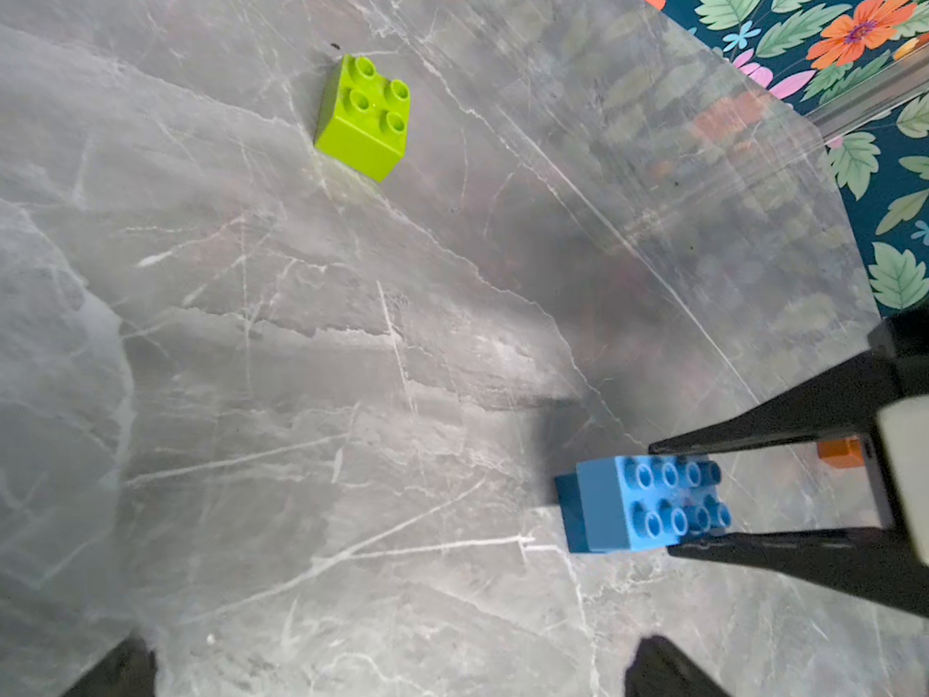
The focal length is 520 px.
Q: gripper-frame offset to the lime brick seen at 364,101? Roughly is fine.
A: 2 centimetres left, 8 centimetres up, 16 centimetres forward
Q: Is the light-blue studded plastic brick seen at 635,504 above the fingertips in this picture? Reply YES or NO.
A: YES
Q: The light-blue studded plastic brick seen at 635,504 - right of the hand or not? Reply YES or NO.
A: YES
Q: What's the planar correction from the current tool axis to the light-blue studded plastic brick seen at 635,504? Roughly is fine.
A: 9 centimetres right, 4 centimetres down
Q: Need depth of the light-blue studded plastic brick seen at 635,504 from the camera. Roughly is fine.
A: About 20 centimetres
